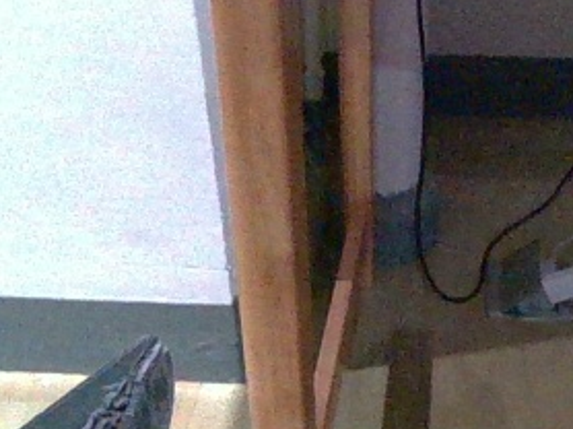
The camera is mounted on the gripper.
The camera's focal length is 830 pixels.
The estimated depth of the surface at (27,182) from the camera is 32.3 inches.
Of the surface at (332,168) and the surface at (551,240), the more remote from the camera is the surface at (551,240).
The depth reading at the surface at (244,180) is 17.9 inches.
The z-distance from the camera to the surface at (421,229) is 43.8 inches.
